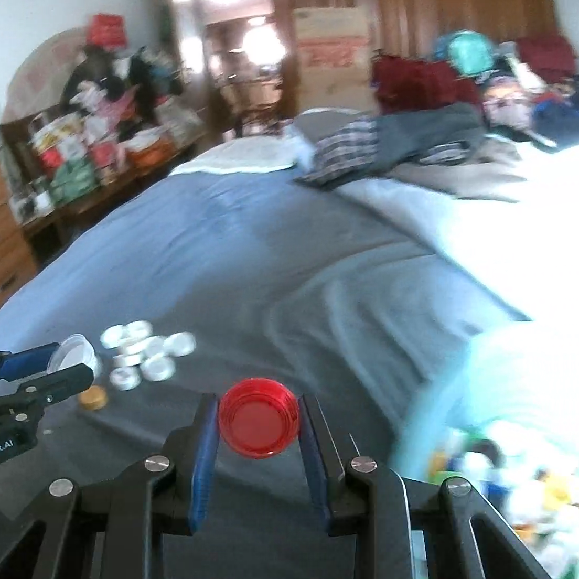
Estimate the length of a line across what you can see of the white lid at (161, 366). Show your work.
Physical span ≈ 3.9 cm
Edges: (142, 374), (174, 362)
Span in pixels = √((174 - 142)² + (374 - 362)²) = 34 px
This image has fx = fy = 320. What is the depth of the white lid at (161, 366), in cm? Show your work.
Depth = focal length × physical span / span in pixels = 320 × 3.9 / 34 = 36.7 cm
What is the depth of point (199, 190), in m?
0.819
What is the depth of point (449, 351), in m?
0.354
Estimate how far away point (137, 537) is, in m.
0.051
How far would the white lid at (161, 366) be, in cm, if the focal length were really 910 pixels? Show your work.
Depth = focal length × physical span / span in pixels = 910 × 3.9 / 34 = 104.4 cm
